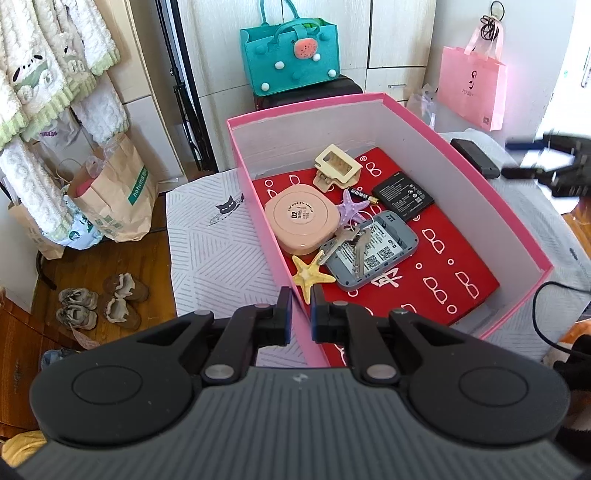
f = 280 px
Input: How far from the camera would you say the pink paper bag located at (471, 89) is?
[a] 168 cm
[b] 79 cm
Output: b
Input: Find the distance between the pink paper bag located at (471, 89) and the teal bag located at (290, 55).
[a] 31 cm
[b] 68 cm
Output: b
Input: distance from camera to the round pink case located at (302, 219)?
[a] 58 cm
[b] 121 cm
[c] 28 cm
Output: c
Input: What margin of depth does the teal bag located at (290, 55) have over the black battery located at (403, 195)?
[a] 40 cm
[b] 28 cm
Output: a
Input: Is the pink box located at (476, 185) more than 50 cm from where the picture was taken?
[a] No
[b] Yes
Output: a
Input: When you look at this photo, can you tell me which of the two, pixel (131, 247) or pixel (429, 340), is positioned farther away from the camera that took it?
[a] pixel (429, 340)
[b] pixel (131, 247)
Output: b
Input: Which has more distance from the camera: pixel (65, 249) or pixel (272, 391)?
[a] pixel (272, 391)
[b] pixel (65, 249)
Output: b
